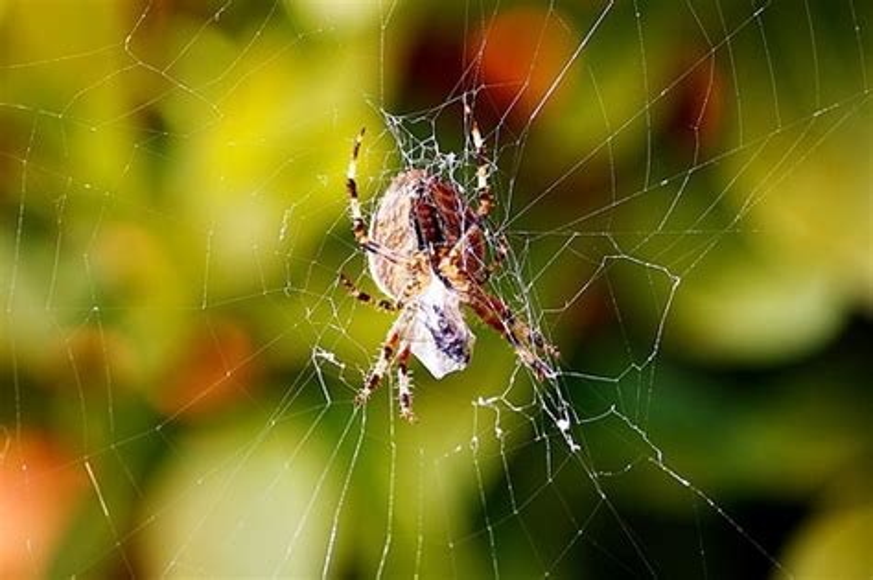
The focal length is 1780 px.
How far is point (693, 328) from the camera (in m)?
0.150
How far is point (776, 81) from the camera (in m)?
0.147
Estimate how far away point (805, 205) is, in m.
0.144
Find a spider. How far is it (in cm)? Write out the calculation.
Pixel: (435, 277)
Edge pixels: (361, 129), (453, 369)
Span in the image = √((453 − 361)² + (369 − 129)²) = 257 px
True span ≈ 2.4 cm
Distance = focal length × true span ÷ span in the image = 1780 × 2.4 ÷ 257 = 16.6 cm
